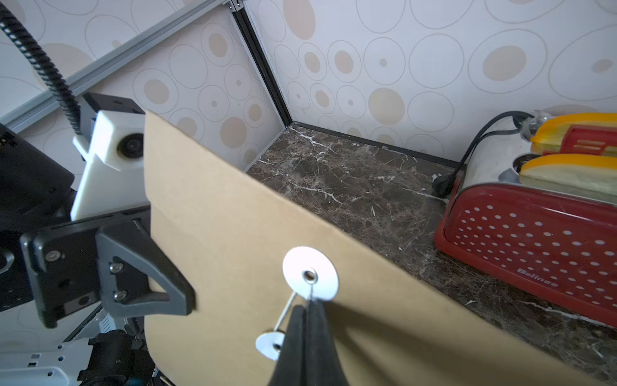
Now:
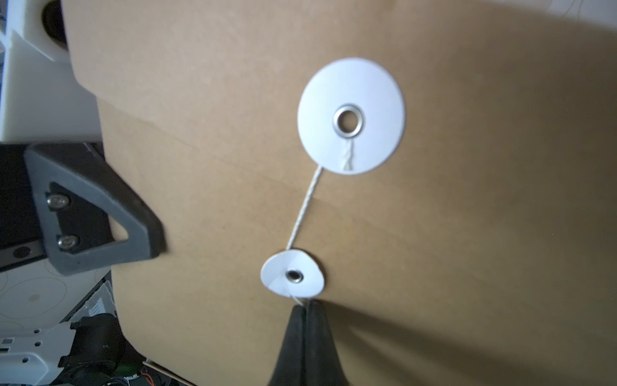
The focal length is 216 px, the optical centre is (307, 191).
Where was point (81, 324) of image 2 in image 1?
[97, 340]
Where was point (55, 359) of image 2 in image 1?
[75, 373]
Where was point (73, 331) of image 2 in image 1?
[91, 347]
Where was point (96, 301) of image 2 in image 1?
[107, 314]
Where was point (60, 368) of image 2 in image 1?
[79, 381]
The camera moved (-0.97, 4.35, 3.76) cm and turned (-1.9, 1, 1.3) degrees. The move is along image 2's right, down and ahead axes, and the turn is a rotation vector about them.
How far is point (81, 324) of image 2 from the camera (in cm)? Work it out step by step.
In image 1: (97, 340)
Lens distortion: small, but non-square pixels can throw off triangulation
Depth ≈ 35.1 cm
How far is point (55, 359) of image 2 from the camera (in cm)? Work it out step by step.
In image 1: (75, 373)
Lens distortion: small, but non-square pixels can throw off triangulation
Depth ≈ 31.4 cm
